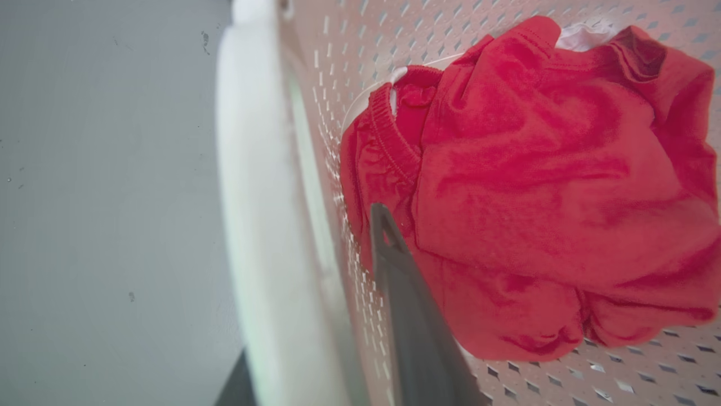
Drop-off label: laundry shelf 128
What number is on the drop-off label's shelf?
Shelf 128
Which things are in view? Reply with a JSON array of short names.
["perforated basket", "red clothing", "gripper fingers", "grey surface"]
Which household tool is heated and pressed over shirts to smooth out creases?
An iron
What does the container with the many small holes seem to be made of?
It seems to be made of plastic.
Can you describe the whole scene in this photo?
The camera looks down over the thick pale rim of a perforated basket with crumpled red clothing inside. A dark gripper finger reaches in beside the basket wall. A plain grey surface fills the left side of the view.
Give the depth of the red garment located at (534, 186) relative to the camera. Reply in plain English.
That's 0.179 metres.
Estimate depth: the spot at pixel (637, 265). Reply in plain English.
0.153 metres from the camera.
